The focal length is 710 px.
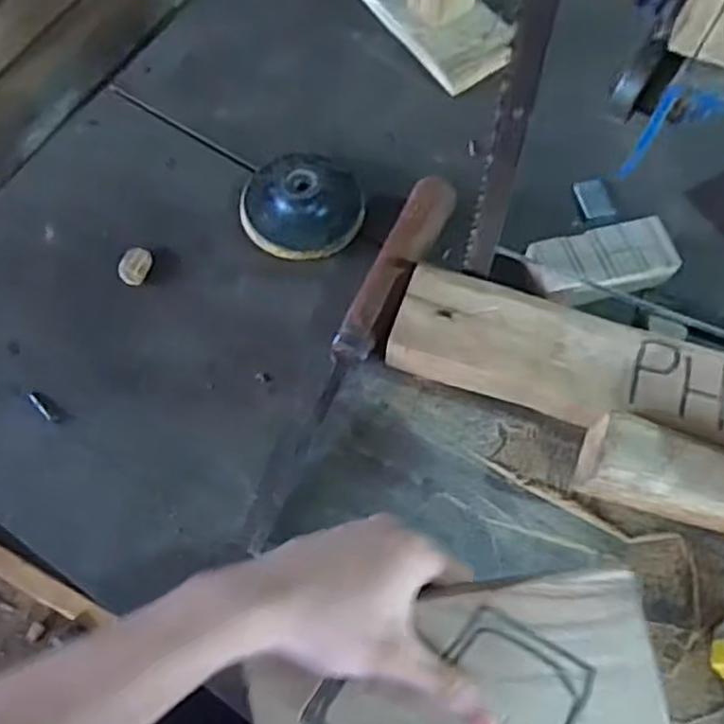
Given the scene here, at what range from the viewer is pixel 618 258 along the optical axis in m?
0.51

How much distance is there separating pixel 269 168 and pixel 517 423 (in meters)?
0.27

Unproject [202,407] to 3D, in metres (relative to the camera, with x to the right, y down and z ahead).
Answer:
(-0.112, 0.033, 0.478)

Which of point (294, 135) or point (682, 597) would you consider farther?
point (294, 135)

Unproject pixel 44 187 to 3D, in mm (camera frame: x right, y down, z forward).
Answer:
(-246, -131, 542)

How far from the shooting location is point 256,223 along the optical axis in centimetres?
53.6

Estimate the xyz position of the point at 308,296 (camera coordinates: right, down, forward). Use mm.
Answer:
(-41, -44, 514)

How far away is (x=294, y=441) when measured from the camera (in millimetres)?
464

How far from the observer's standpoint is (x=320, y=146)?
0.58 metres

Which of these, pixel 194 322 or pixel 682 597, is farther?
pixel 194 322

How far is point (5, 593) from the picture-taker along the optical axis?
42.03 inches

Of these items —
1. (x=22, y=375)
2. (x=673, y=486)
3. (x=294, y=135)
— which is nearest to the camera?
(x=673, y=486)

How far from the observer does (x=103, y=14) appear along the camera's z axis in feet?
4.09

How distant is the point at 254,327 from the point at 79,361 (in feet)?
0.41

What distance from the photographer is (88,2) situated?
1.23m

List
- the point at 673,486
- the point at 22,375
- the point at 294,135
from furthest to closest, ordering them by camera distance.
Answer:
the point at 294,135
the point at 22,375
the point at 673,486

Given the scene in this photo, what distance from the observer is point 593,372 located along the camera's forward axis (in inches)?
18.40

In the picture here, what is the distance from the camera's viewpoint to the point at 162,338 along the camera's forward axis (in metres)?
0.50

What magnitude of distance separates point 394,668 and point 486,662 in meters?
0.05

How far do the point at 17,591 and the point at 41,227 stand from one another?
31.41 inches

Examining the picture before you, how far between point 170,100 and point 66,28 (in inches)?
31.49

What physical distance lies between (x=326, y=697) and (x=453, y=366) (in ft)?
0.72
